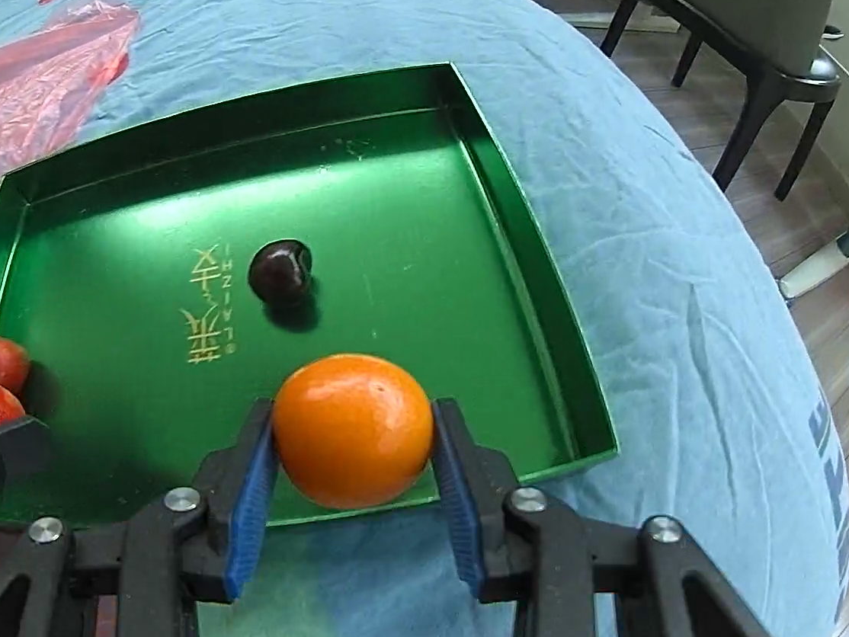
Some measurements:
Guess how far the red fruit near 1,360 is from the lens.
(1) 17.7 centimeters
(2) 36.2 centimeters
1

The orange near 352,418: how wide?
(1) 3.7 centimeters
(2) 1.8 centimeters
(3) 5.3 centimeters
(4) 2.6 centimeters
1

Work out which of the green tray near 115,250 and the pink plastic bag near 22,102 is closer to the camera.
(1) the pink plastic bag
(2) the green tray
2

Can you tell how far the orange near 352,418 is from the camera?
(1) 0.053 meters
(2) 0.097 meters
2

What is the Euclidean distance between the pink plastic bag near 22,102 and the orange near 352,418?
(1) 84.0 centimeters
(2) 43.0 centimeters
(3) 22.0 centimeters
2

